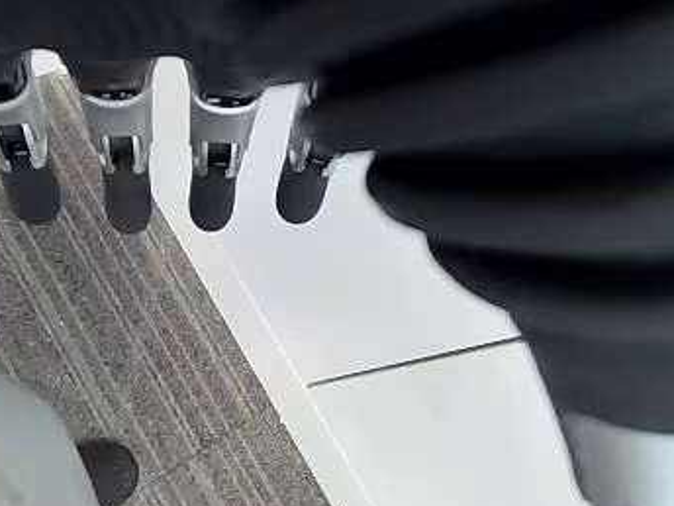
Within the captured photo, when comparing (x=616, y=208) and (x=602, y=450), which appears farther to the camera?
(x=602, y=450)

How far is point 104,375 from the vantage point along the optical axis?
21.73 inches

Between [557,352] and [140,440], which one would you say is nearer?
[557,352]

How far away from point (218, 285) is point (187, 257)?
0.045 m

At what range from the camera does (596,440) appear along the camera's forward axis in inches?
3.68

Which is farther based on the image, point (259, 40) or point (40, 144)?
point (40, 144)

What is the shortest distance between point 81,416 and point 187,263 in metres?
0.182

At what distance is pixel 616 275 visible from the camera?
74 millimetres

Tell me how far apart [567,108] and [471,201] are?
0.051 feet

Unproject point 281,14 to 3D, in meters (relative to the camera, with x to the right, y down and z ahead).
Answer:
(-0.006, -0.027, 0.065)

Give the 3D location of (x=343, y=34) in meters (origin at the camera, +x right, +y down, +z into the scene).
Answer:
(0.001, -0.024, 0.065)

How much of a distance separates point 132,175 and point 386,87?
10.4cm

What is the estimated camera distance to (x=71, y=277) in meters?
0.552

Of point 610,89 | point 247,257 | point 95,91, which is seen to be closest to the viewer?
point 610,89

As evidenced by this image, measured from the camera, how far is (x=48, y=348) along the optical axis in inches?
21.04

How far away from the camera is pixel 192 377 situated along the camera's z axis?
0.587 m

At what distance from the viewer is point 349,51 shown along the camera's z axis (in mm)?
67

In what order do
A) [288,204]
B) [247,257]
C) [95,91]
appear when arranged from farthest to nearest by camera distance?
[247,257], [288,204], [95,91]

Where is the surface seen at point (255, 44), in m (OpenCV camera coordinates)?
(-0.010, -0.025, 0.070)

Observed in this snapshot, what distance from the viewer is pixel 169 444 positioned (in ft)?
1.864

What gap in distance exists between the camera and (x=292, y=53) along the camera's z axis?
6.9 cm

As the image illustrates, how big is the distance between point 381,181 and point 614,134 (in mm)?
29

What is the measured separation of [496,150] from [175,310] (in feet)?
1.818
